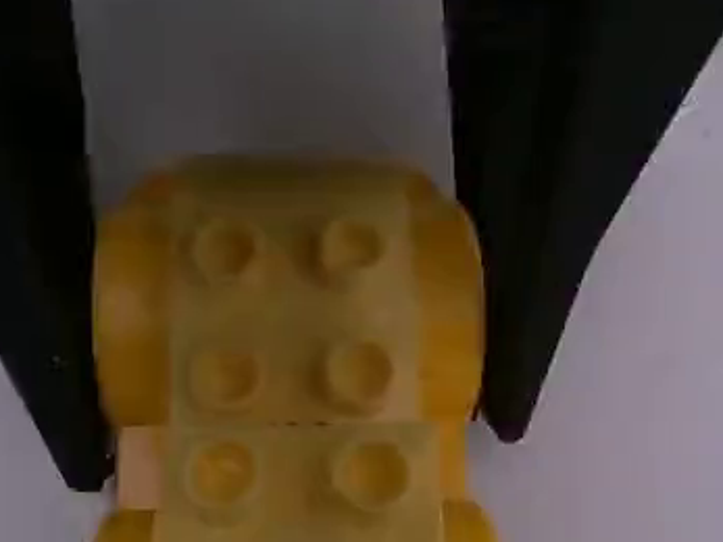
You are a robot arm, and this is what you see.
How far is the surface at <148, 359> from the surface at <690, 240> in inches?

about 4.1 inches

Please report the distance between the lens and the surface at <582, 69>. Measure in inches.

about 3.5 inches

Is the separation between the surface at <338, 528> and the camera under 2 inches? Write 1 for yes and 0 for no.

0

